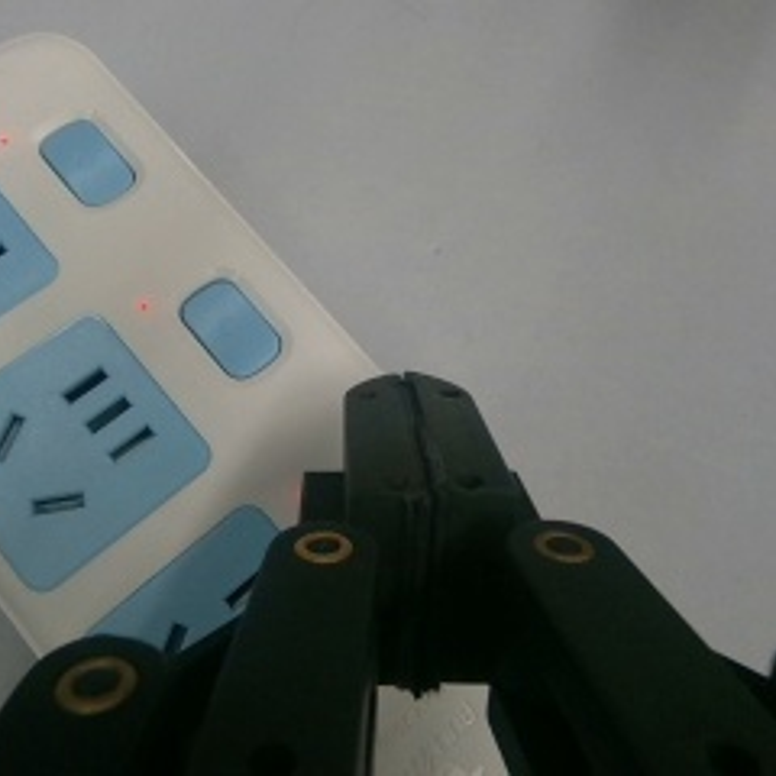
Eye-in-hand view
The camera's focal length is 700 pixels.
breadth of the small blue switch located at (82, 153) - 1.1 centimeters
